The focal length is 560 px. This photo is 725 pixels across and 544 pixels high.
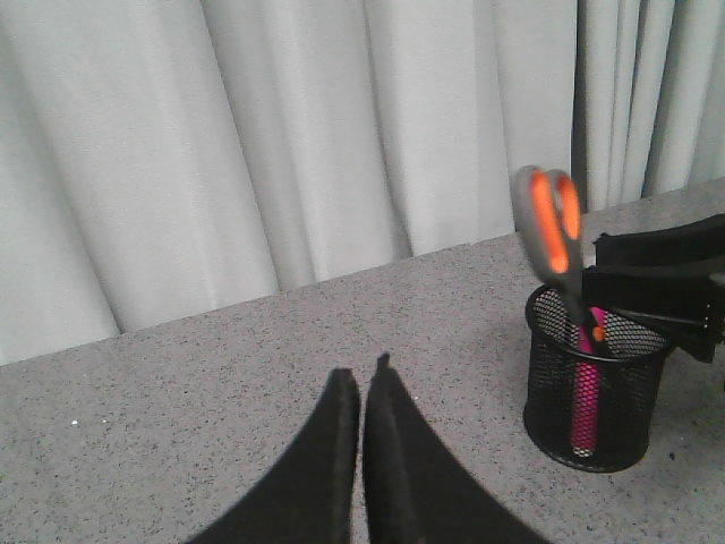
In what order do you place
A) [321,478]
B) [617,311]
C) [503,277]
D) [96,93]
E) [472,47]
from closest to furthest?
[321,478]
[617,311]
[96,93]
[472,47]
[503,277]

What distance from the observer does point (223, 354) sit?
505 millimetres

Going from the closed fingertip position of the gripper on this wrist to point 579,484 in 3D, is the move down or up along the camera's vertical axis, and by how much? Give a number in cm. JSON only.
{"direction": "down", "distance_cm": 11.6}

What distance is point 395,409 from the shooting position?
0.303 ft

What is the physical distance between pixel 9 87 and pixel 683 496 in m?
0.56

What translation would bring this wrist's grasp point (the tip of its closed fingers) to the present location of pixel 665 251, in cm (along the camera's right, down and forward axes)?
(17.0, -3.2, 20.1)

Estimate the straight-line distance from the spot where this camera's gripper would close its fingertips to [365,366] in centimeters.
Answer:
36.4

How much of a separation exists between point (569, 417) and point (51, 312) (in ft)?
1.46

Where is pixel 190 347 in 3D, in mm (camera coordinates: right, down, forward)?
(-159, 90, 519)

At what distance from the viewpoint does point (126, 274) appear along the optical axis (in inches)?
21.79

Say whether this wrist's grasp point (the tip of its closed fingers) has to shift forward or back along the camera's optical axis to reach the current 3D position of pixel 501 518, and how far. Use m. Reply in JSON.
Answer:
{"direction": "back", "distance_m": 0.051}

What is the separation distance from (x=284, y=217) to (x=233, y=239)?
0.206ft

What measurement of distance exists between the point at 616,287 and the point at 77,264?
44.5 centimetres

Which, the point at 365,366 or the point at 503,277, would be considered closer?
the point at 365,366

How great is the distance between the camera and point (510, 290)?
554 millimetres

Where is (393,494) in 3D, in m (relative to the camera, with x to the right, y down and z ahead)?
(0.004, 0.031, 0.070)

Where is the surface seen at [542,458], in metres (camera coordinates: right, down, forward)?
(0.120, 0.140, 0.377)

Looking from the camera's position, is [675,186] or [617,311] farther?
[675,186]

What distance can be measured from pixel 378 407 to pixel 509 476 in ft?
1.03

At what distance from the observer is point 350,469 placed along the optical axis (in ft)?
0.25

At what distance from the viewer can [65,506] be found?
0.38 metres

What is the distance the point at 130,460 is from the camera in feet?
1.34

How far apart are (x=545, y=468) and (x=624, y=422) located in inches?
2.37

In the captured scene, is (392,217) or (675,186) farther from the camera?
(675,186)

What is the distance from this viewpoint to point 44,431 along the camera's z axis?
44.2cm

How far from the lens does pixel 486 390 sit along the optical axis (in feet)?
1.43

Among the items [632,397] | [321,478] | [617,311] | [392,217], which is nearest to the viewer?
[321,478]
